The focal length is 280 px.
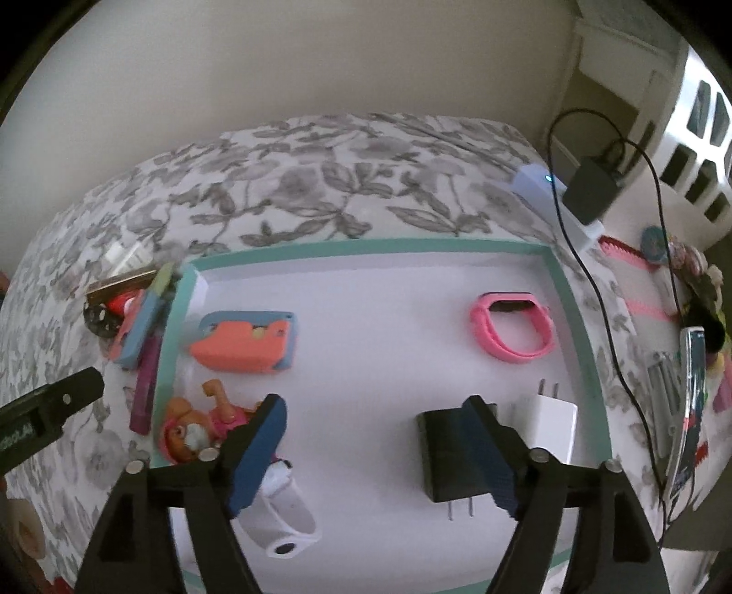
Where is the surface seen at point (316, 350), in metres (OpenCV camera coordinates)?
(-0.036, 0.019, 0.185)

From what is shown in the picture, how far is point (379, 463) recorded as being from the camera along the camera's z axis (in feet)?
0.502

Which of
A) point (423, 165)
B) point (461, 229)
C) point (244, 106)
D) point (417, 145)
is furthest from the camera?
point (244, 106)

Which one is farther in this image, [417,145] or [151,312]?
[417,145]

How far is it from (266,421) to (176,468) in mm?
37

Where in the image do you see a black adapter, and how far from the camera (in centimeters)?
(590, 190), 18.3 centimeters

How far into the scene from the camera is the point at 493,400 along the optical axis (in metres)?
0.169

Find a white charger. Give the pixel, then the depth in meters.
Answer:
(547,425), 0.134 meters

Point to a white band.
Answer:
[288, 517]

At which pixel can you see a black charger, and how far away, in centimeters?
(446, 453), 12.9 centimeters

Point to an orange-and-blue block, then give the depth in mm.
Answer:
(247,341), 163 mm

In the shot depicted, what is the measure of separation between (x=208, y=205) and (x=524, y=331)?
32.7 cm

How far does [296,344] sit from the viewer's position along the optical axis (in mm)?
186

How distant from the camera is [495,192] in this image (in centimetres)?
26.3

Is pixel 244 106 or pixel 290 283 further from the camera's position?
pixel 244 106

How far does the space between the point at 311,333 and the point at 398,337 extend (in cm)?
5.9

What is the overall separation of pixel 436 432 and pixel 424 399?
0.123ft

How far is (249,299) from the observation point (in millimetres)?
201

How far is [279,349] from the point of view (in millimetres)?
161

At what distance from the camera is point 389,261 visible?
0.207 meters

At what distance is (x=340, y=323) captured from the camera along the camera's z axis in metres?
0.193

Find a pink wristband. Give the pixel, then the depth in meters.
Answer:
(513, 331), 0.190 meters

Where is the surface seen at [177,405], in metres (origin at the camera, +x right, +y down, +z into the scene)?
(-0.116, 0.050, 0.134)
